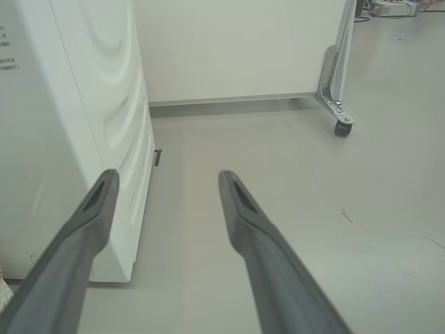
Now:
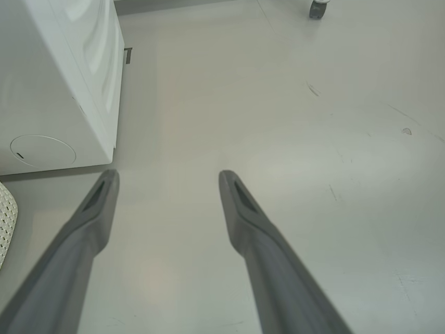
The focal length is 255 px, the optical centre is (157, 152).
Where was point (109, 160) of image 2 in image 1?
[126, 278]
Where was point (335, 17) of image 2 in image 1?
[362, 136]
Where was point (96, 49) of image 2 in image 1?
[129, 166]
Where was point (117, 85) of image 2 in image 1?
[144, 191]
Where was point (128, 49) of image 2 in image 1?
[158, 151]
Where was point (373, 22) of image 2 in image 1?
[402, 144]
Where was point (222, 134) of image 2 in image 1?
hidden
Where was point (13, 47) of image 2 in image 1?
[55, 181]
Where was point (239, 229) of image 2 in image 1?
on the gripper
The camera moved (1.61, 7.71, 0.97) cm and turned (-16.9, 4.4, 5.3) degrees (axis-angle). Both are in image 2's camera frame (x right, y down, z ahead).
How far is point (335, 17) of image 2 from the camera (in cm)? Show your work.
In image 1: (362, 136)
Lens distortion: too large to triangulate
Depth ≈ 74.6 cm
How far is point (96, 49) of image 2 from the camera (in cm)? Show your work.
In image 1: (129, 166)
Lens distortion: small
Without the rotation = (129, 166) rotated by (16.9, -4.4, -5.3) degrees = (106, 93)
Shift in y = 93 - 49 = 44 px
Pixels from centre = 93 - 152 = -59 px
Depth = (focal length · move down - pixels from centre · move ahead) / shift = (255 · 7.71 - (-59) · 0.97) / 44 = (1966.05 - (-57.23)) / 44 = 2023.28 / 44 = 46.0 cm
